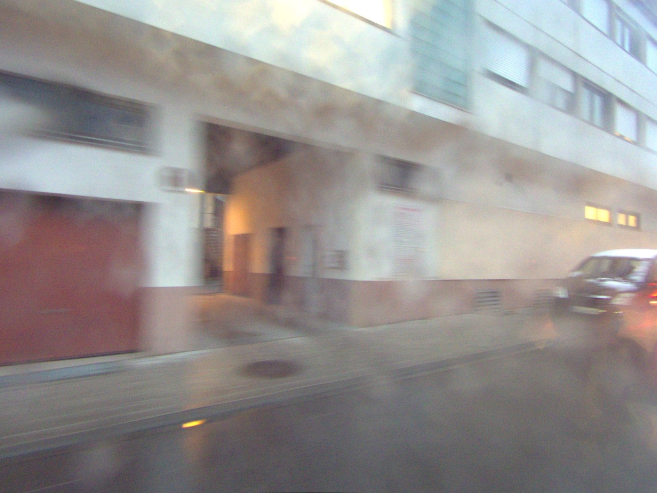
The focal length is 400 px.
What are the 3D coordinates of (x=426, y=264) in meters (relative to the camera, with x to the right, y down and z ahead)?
(2.26, 0.40, 9.43)

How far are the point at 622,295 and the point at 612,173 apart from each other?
23.3 ft

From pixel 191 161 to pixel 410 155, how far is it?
4905 mm

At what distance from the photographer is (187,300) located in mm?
6052

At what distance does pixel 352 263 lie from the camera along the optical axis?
833 centimetres

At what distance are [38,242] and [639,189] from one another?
64.7 feet

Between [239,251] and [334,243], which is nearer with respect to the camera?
[334,243]

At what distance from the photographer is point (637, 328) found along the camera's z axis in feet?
26.1

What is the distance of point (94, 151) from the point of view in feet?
17.6

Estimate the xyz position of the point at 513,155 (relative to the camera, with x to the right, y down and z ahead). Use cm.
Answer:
(514, -243, 1145)

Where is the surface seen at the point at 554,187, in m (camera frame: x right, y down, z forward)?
(7.04, -1.78, 12.88)

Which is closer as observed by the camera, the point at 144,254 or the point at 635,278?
the point at 144,254

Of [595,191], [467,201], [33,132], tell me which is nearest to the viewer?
[33,132]

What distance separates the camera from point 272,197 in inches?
445

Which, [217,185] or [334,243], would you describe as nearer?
[334,243]

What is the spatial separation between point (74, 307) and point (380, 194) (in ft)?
19.2

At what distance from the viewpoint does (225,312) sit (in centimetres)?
935

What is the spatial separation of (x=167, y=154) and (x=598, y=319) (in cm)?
850

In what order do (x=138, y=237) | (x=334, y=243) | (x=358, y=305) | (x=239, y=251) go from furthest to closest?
(x=239, y=251) → (x=334, y=243) → (x=358, y=305) → (x=138, y=237)

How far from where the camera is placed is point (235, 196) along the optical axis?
13304mm

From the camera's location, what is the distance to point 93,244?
18.3 ft

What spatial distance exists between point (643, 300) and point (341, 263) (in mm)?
6022

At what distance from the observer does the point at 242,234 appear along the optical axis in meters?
12.7
